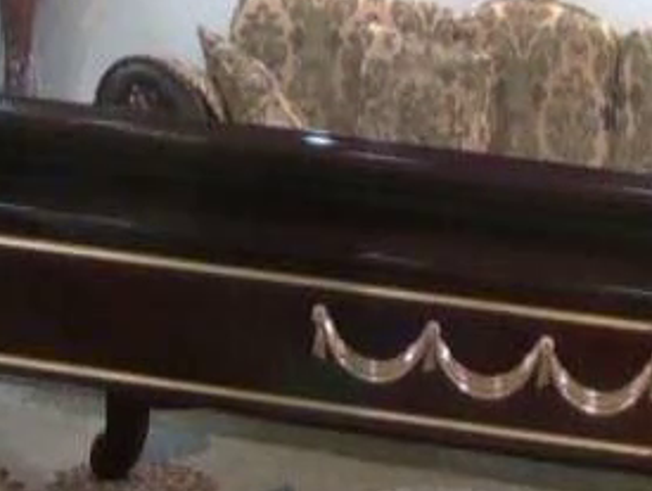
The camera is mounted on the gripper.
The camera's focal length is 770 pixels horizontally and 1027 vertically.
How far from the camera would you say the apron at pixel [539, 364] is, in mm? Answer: Around 716 mm.
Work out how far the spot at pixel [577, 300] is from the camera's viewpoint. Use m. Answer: Around 0.707 m.
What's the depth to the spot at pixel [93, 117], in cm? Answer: Around 76.5 cm.
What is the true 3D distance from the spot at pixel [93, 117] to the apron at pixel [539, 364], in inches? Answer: Around 18.0 in.
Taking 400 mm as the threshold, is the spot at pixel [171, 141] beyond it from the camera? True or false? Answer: True.
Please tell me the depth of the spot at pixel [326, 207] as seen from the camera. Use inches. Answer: Around 29.5 in.
